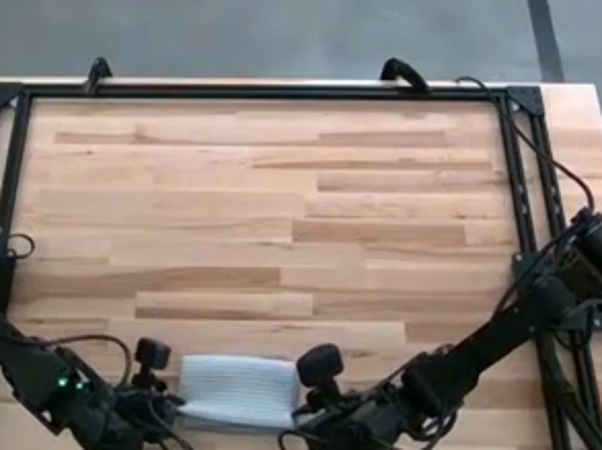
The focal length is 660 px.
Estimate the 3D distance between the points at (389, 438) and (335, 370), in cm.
15.1
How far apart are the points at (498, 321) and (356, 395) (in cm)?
23.8
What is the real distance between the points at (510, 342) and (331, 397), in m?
0.280
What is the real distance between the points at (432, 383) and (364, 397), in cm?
11.6
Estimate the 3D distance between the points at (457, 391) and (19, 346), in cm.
49.8
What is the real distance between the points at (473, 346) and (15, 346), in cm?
51.2
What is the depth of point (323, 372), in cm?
88.1
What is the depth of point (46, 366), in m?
0.758
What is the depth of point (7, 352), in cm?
72.9
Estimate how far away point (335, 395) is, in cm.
89.1
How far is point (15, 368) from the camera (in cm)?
73.9
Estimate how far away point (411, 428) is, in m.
0.767
